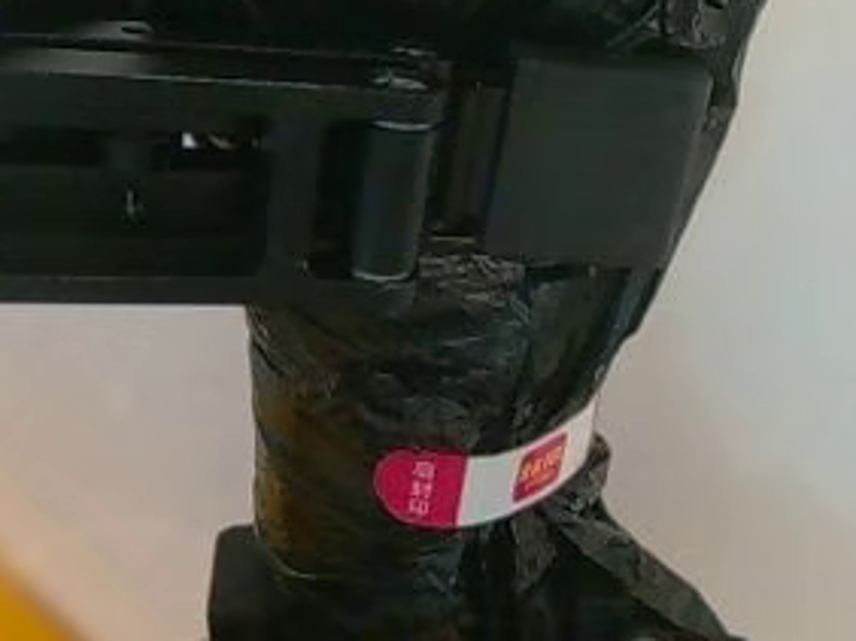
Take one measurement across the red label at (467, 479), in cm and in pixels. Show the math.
Physical span ≈ 2.7 cm
Endpoints: (380, 502), (589, 449)
Span in the image = √((589 - 380)² + (502 - 449)²) = 216 px
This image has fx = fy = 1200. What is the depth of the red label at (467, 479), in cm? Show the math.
Distance = focal length × physical span / span in the image = 1200 × 2.7 / 216 = 15.0 cm
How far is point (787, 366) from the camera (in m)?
0.20
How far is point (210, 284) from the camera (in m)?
0.11
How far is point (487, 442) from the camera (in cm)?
14.0
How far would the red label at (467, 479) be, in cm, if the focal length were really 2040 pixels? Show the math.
Distance = focal length × physical span / span in the image = 2040 × 2.7 / 216 = 25.5 cm
